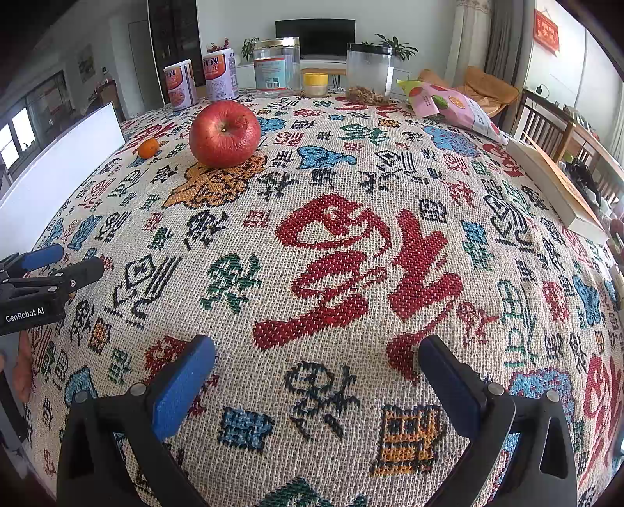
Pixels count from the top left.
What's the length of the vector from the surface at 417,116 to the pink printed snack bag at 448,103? ~6.3 centimeters.
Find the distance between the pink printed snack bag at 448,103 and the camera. ~27.4 centimeters.
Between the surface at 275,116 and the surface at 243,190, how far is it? ~19.6 centimeters.
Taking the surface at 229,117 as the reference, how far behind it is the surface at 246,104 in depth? ~18.0 centimeters.
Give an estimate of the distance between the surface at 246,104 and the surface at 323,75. ~14.9 centimeters.
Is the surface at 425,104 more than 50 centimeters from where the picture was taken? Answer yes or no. No.
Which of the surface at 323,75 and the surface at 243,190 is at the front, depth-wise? The surface at 243,190.
